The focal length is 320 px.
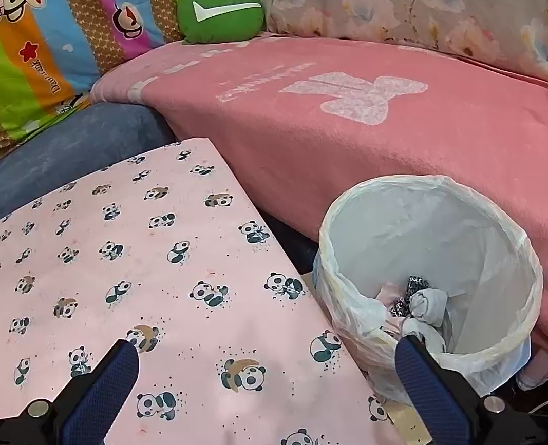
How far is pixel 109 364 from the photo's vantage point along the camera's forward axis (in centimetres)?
8.3

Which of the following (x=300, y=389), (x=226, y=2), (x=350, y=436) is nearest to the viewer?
(x=350, y=436)

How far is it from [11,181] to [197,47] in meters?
0.787

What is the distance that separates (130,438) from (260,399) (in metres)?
0.108

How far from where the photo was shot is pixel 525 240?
265mm

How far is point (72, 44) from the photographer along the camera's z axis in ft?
2.486

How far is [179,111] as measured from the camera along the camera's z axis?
657 millimetres

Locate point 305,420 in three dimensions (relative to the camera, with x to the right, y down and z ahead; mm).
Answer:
(23, 138, 189)

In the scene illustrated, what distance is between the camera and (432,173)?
13.97 inches

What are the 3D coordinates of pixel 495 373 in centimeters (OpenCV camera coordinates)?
(20.2, 13.1, 20.9)

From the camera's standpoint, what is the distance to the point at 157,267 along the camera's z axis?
0.312 m

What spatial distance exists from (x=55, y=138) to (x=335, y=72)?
2.595ft

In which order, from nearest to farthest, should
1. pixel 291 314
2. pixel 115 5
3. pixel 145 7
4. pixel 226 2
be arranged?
pixel 291 314
pixel 115 5
pixel 145 7
pixel 226 2

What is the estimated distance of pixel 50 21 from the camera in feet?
2.125

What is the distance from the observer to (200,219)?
14.30 inches

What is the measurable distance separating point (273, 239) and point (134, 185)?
9.73 inches

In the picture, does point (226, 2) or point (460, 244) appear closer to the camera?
point (460, 244)

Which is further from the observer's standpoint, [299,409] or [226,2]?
[226,2]

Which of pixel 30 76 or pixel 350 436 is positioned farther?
pixel 30 76

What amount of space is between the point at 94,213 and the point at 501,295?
53.9 centimetres

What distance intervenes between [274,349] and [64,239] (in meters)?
0.325

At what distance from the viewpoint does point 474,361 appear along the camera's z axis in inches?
7.17

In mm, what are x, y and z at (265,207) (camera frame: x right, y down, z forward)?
(-16, -30, 622)
